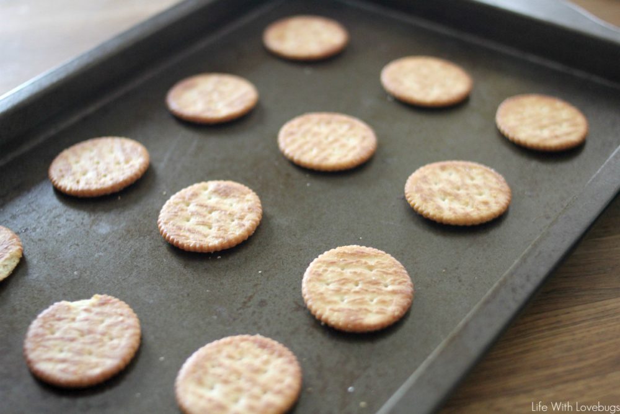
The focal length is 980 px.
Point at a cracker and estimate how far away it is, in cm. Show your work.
Pixel: (82, 341)
Edge pixels: (26, 359), (139, 323)
Apparent size = sqrt((139 - 26)^2 + (359 - 323)^2) = 119 px
Real size ≈ 4.7 cm
Distance = focal length * real size / apparent size = 980 * 4.7 / 119 = 38.7 cm
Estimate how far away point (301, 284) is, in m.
0.422
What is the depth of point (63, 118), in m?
0.502
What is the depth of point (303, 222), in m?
0.453
